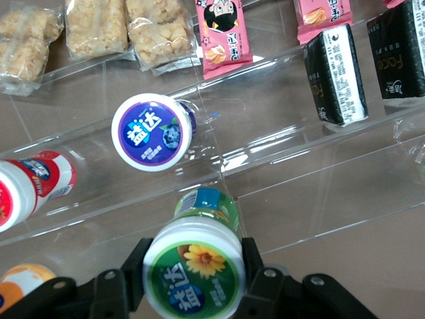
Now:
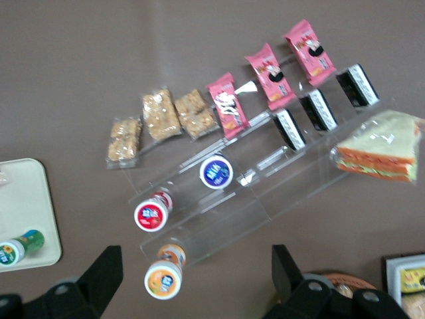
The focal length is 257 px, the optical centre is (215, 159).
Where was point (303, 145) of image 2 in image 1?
[360, 117]
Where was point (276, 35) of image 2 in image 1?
out of view
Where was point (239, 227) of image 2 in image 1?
hidden
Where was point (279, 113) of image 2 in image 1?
[329, 32]
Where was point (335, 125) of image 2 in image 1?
out of view
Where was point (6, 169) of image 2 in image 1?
out of view
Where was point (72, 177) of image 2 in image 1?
out of view
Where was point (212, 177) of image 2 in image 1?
[137, 142]
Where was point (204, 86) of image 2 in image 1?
out of view
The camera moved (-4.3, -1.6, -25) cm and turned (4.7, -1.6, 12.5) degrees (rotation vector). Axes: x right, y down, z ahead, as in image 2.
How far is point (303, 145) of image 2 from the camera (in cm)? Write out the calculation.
In image 1: (360, 117)
Lens distortion: small
Without the rotation = (360, 117) rotated by (-4.7, 1.6, -12.5) degrees = (357, 107)
Shift in x = 357 − 303 = 54 px
Pixels from centre = 357 − 215 = 142 px
Depth = (focal length × move right − pixels from centre × move ahead) ÷ shift = (257 × (-4.3) − 142 × (-25)) ÷ 54 = (-1105.1 − (-3550)) ÷ 54 = 2444.9 ÷ 54 = 45.3 cm
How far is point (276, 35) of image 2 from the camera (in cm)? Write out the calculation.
In image 1: out of view, so can't triangulate
Estimated depth ≈ 56.7 cm
